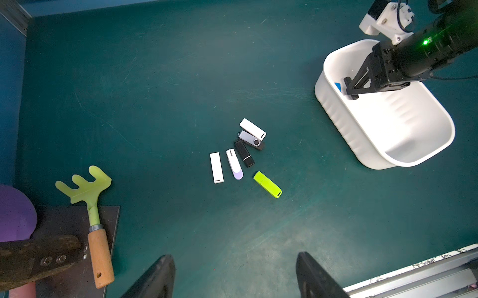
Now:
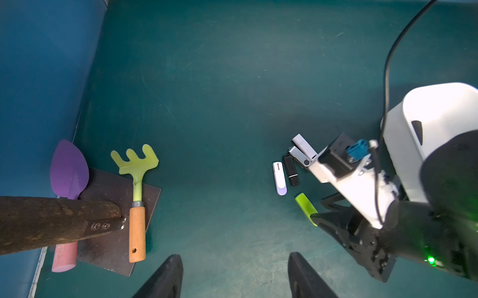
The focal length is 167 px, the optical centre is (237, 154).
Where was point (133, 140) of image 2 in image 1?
[80, 166]
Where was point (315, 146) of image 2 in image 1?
[261, 125]
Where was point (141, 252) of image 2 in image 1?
[107, 275]
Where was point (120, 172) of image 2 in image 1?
[72, 201]
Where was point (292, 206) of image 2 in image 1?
[252, 186]
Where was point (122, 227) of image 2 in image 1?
[85, 256]
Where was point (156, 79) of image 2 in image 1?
[94, 100]
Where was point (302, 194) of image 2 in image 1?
[259, 172]
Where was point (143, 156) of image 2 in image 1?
[93, 179]
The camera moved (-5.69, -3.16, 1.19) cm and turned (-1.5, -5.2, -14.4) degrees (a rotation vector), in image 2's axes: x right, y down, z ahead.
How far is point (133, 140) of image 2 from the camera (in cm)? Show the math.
In image 1: (80, 166)
Lens distortion: small
Corrected for the turn = (80, 166) rotated by (1.5, 5.2, 14.4) degrees = (108, 126)
Parallax in x = 108 - 133 = -25 px
Pixels from centre = 108 - 237 = -129 px
Depth = (focal length · move right - pixels from centre · move ahead) / parallax = (167 · (-5.69) - (-129) · 1.19) / (-25) = (-950.23 - (-153.51)) / (-25) = -796.72 / (-25) = 31.9 cm
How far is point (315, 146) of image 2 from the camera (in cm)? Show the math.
In image 1: (261, 125)
Lens distortion: small
Corrected for the turn = (261, 125) rotated by (1.5, 5.2, 14.4) degrees = (284, 129)
Parallax in x = 284 - 315 = -31 px
Pixels from centre = 284 - 237 = 47 px
Depth = (focal length · move right - pixels from centre · move ahead) / parallax = (167 · (-5.69) - 47 · 1.19) / (-31) = (-950.23 - 55.93) / (-31) = -1006.16 / (-31) = 32.5 cm
